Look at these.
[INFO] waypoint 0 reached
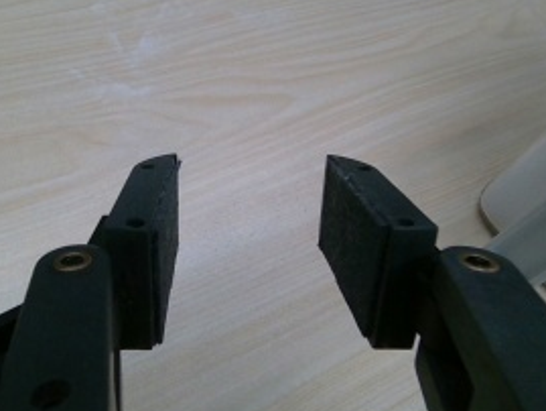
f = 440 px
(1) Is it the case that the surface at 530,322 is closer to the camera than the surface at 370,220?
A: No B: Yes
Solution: B: Yes
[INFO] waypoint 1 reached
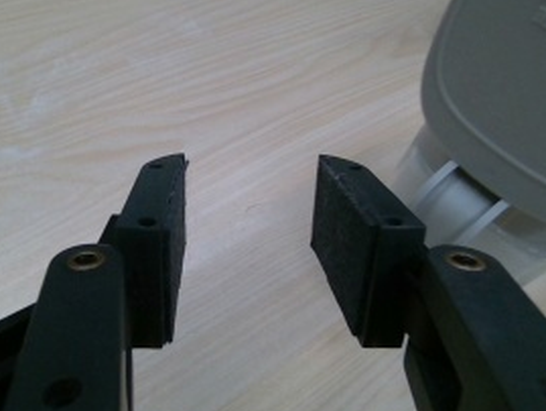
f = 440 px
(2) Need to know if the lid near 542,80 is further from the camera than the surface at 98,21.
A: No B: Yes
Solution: A: No
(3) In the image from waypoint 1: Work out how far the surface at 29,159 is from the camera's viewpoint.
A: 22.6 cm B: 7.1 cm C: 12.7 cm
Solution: A: 22.6 cm
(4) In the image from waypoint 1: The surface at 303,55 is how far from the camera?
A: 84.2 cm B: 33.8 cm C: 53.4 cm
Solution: B: 33.8 cm
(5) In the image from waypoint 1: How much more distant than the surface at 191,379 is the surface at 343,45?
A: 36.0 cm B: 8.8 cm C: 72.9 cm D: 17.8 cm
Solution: D: 17.8 cm
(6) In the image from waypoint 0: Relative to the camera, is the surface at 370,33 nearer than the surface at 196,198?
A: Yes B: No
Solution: B: No
